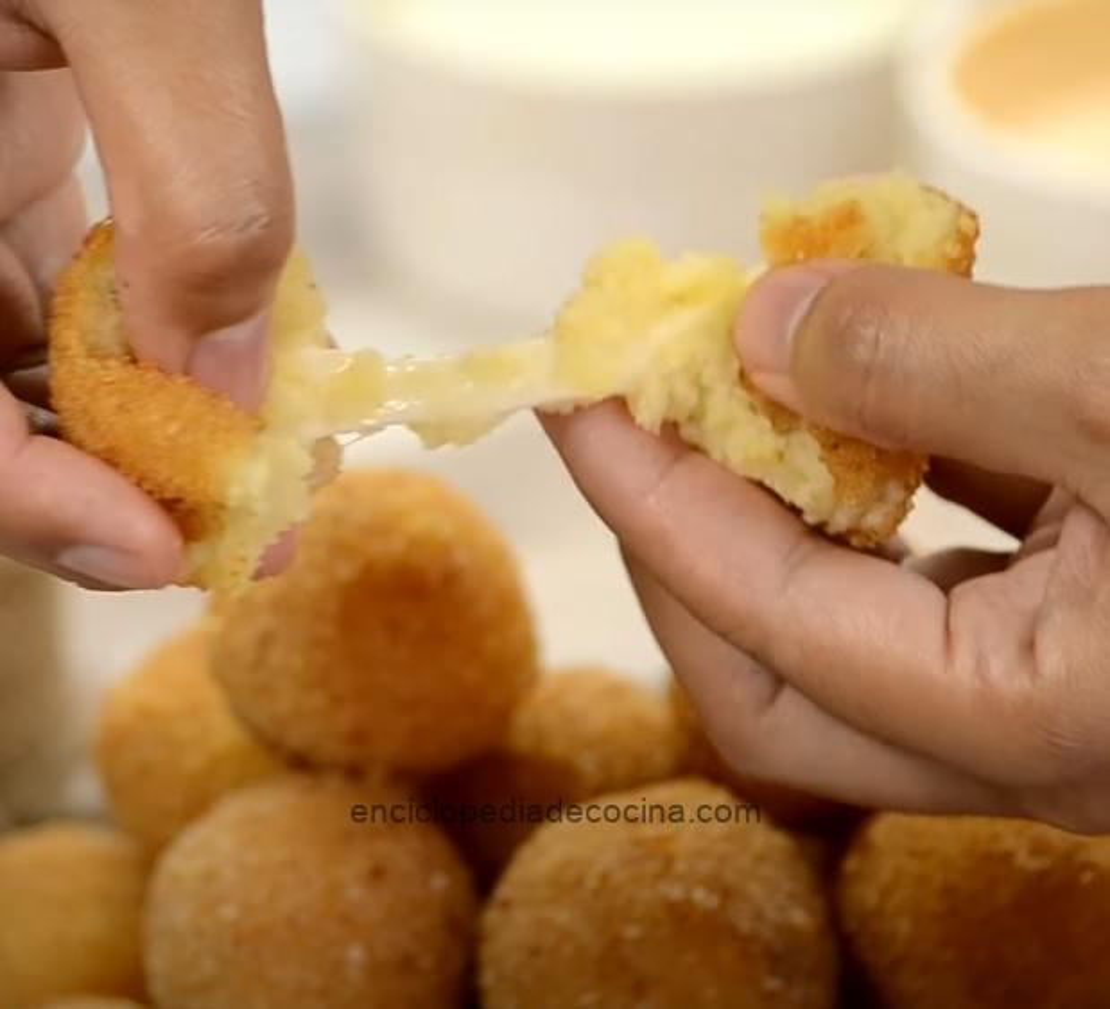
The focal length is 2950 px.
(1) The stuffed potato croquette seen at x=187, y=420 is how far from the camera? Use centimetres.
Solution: approximately 32.6 cm
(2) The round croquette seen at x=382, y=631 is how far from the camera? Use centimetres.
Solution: approximately 41.3 cm
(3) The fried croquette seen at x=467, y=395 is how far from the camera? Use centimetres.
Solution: approximately 33.6 cm
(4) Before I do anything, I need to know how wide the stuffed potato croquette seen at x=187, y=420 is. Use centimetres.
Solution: approximately 3.8 cm
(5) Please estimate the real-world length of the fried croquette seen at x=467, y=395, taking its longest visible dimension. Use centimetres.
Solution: approximately 10.5 cm
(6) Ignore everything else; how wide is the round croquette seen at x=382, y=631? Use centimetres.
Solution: approximately 4.4 cm
